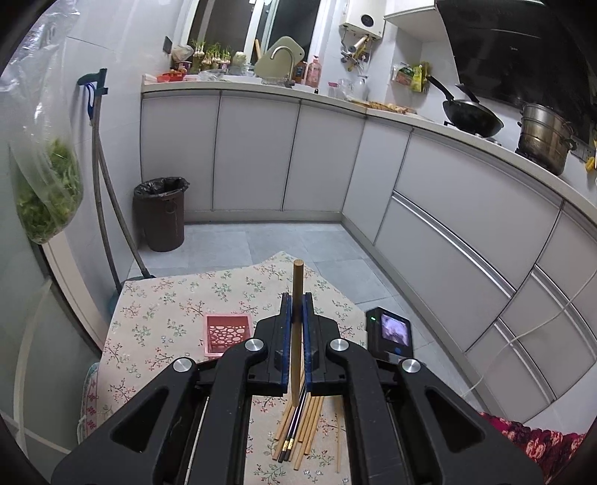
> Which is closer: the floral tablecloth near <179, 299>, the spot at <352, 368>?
the spot at <352, 368>
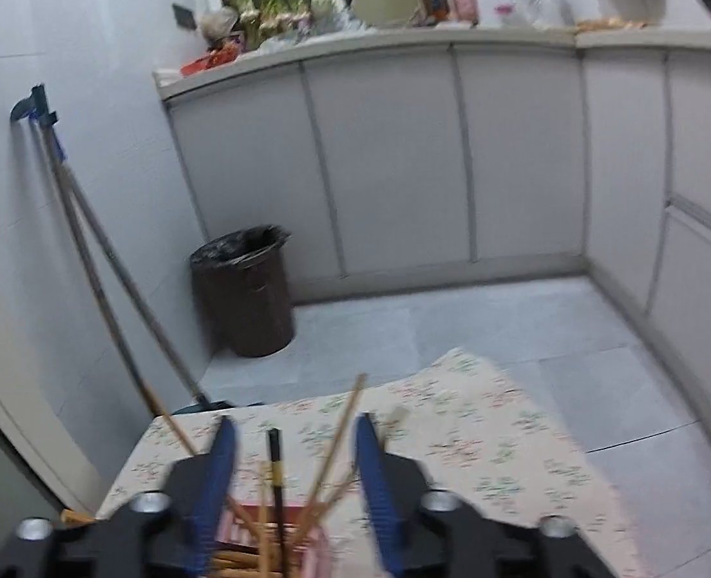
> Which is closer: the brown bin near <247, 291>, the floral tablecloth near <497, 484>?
the floral tablecloth
